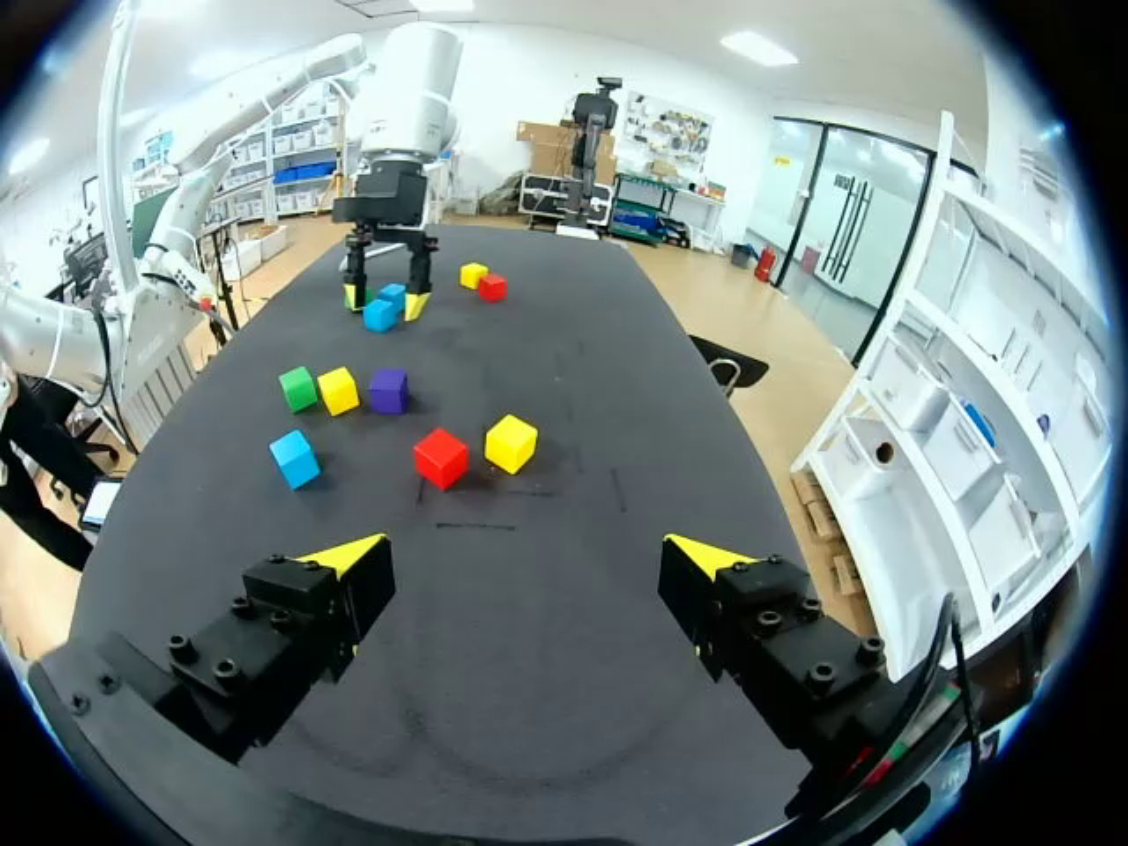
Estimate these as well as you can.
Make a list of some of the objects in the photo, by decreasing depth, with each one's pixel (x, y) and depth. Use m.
black chair: [730, 369], 0.993 m
yellow cube: [471, 274], 0.546 m
red cube: [492, 288], 0.521 m
blue cube: [381, 316], 0.425 m
purple cube: [388, 392], 0.317 m
yellow cube: [339, 392], 0.311 m
green cube: [298, 385], 0.302 m
yellow cube: [510, 445], 0.290 m
red cube: [443, 459], 0.269 m
blue cube: [295, 457], 0.241 m

